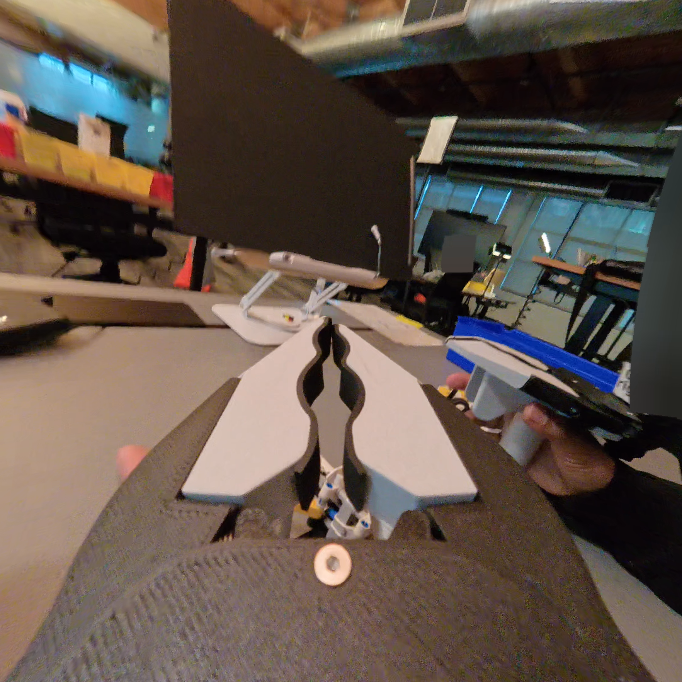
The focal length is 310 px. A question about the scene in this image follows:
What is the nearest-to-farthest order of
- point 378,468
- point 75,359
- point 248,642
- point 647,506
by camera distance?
point 248,642 → point 378,468 → point 647,506 → point 75,359

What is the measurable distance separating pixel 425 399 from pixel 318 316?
638 millimetres

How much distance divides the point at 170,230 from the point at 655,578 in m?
1.98

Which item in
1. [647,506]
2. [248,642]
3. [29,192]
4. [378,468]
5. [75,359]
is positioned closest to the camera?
[248,642]

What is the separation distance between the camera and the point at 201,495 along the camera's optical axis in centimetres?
6.3

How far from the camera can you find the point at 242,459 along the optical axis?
0.07 m

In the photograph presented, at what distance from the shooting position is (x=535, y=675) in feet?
0.13

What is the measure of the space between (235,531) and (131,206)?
201.0 centimetres

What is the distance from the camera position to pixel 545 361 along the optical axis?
749mm

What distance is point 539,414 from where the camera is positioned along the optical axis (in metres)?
0.25

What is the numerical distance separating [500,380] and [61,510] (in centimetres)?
31.3

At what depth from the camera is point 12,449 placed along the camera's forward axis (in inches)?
8.07

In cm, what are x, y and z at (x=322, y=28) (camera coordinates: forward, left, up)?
(427.3, 24.0, 409.2)

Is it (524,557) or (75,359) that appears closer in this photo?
(524,557)

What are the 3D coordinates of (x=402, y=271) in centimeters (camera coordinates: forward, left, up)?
(63.9, -12.5, 13.9)

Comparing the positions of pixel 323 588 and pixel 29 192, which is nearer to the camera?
pixel 323 588

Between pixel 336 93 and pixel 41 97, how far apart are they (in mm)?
6294

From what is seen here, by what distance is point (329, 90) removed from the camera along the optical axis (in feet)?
1.60

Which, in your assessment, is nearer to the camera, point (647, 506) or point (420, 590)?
point (420, 590)

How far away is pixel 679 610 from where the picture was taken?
0.834 ft

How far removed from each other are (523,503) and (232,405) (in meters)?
0.07

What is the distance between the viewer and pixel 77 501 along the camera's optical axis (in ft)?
0.61

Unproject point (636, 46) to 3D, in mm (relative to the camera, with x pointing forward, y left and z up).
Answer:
(2956, -2679, 2648)
